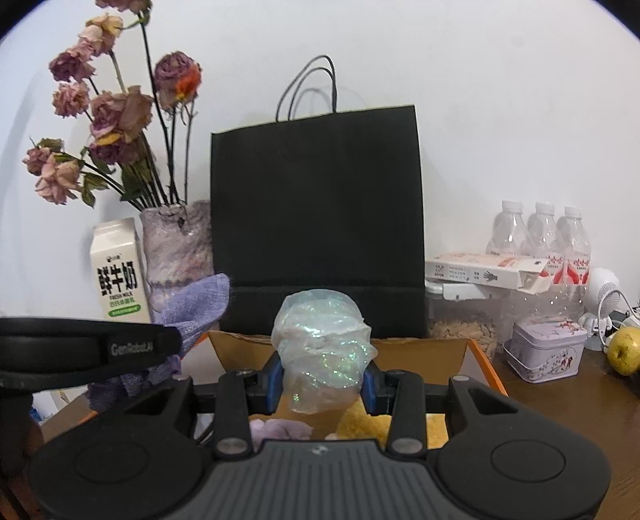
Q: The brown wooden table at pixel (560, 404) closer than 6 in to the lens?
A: No.
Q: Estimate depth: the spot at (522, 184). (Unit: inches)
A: By my estimate, the spot at (522, 184) is 14.2 in from the camera.
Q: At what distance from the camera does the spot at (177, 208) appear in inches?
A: The spot at (177, 208) sits 13.2 in from the camera.
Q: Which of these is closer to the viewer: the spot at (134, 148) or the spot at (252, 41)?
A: For the spot at (134, 148) versus the spot at (252, 41), closer to the camera is the spot at (134, 148).
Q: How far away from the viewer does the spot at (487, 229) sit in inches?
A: Seen from the camera, the spot at (487, 229) lies at a depth of 15.5 in.
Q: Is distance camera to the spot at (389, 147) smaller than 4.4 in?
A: No.
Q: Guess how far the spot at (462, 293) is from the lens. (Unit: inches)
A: The camera is separated from the spot at (462, 293) by 12.1 in.
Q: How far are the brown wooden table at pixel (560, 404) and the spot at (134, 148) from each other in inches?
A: The distance from the brown wooden table at pixel (560, 404) to the spot at (134, 148) is 23.1 in.
